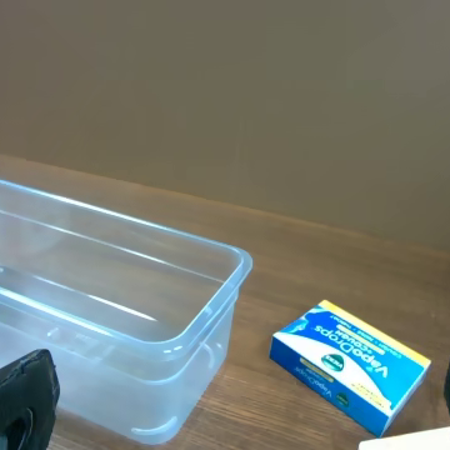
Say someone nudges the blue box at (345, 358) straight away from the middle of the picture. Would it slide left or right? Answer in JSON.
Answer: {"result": "right"}
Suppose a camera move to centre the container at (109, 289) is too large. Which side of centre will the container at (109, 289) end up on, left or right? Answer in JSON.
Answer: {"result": "right"}
